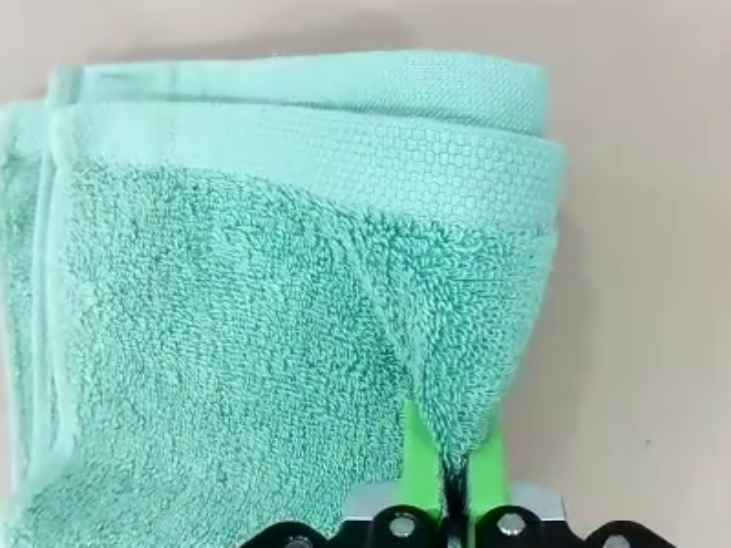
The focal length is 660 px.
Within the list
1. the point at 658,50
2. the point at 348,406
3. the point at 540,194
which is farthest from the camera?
the point at 658,50

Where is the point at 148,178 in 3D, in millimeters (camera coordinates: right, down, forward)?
(-57, -25, 166)

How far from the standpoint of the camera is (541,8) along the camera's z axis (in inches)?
7.46

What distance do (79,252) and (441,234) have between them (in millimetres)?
104

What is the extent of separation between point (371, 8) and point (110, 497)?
16.4 cm

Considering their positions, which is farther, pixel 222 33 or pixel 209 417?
pixel 222 33

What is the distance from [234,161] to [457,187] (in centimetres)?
5.8

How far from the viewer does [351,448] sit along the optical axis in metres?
0.157

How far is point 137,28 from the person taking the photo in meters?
0.201

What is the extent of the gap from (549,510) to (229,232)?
9.7 centimetres

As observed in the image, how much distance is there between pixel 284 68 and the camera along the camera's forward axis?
152 mm

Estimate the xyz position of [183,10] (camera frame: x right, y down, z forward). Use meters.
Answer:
(-0.060, -0.085, 0.199)

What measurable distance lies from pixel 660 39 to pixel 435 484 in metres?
0.156

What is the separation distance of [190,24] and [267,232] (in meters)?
0.090

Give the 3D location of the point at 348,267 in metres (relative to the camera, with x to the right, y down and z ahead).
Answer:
(-0.004, -0.001, 0.147)

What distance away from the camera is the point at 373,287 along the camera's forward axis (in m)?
0.139

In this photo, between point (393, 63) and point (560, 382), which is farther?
point (560, 382)

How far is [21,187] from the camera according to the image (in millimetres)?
184

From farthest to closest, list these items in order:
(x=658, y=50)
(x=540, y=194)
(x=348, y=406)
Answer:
(x=658, y=50) → (x=348, y=406) → (x=540, y=194)

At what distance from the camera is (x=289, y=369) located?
159 mm

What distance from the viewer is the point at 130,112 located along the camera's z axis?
16.5 centimetres

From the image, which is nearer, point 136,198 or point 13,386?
point 136,198

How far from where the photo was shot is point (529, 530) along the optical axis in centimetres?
9.7
